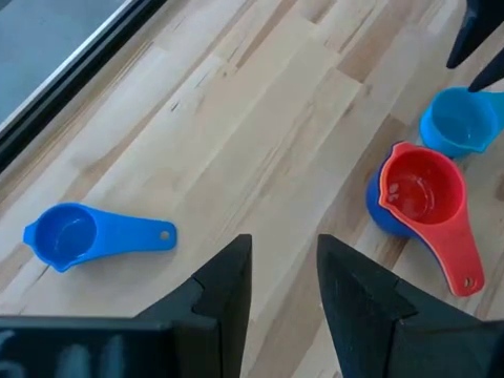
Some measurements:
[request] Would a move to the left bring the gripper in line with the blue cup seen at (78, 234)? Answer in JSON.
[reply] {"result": true}
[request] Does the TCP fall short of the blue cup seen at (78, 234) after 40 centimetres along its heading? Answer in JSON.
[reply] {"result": false}
